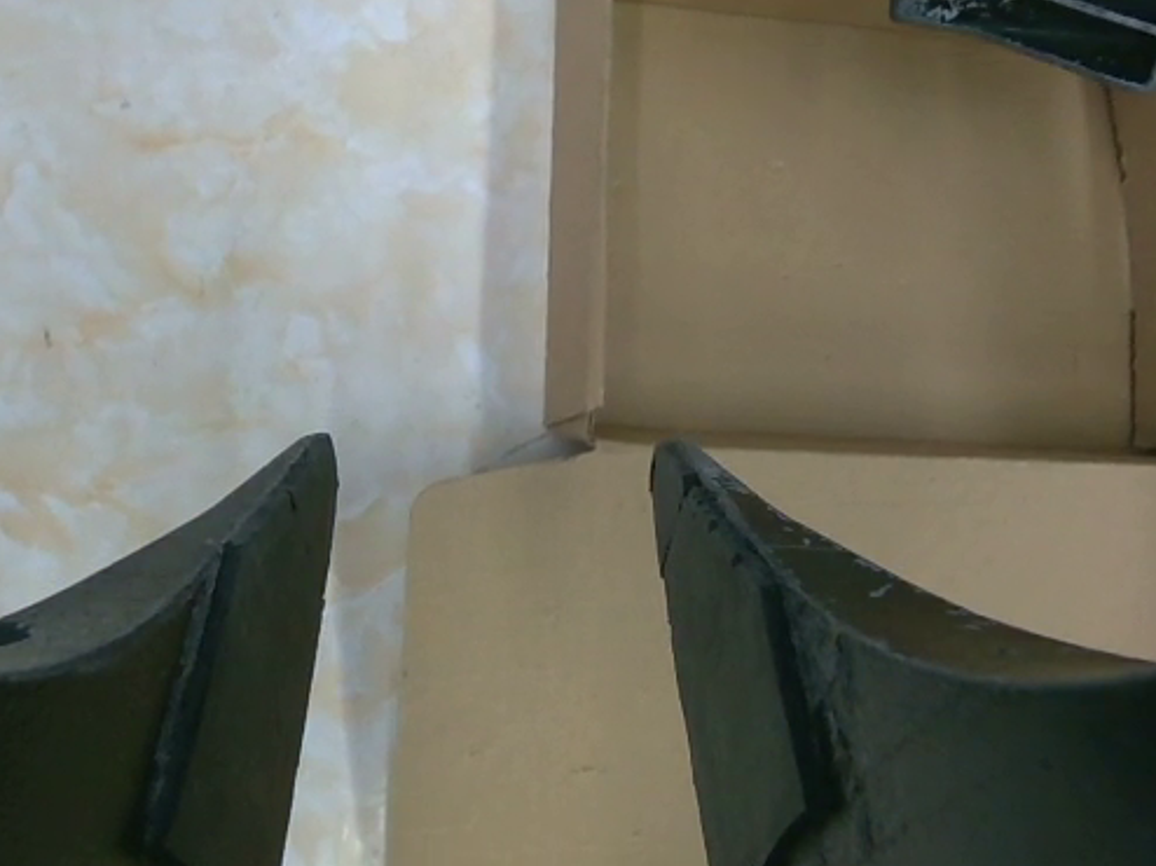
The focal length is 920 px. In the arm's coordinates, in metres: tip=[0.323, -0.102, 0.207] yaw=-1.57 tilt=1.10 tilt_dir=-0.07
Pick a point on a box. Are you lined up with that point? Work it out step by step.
Box: pixel (916, 267)
Spot straight below the gripper: (450, 505)
Offset right in the picture ≈ 0.196 m
Offset up in the picture ≈ 0.102 m
Picture right, in the arm's axes = (cos(yaw), sin(yaw)) = (cos(-1.57), sin(-1.57)) = (0.001, -1.000)
Picture up, in the arm's axes = (-sin(yaw), cos(yaw)) = (1.000, 0.001)
Move = offset right × picture right + offset up × picture up = 0.196 × (0.001, -1.000) + 0.102 × (1.000, 0.001) = (0.102, -0.196) m
Target = tip + move = (0.323, -0.102) + (0.102, -0.196) = (0.425, -0.298) m
Length of the move = √(0.102² + (-0.196)²) = 0.221 m
Lined up (within 0.02 m)? 0.221 ≥ 0.02, so no
